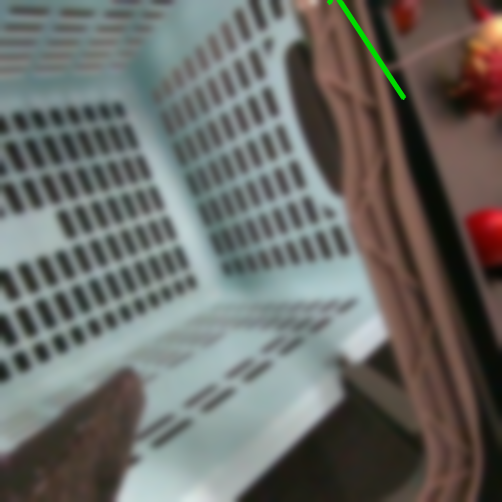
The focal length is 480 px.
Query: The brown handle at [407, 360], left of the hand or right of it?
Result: I'd say right.
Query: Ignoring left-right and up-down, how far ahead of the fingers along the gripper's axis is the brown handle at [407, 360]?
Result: Looks like 1.1 centimeters.
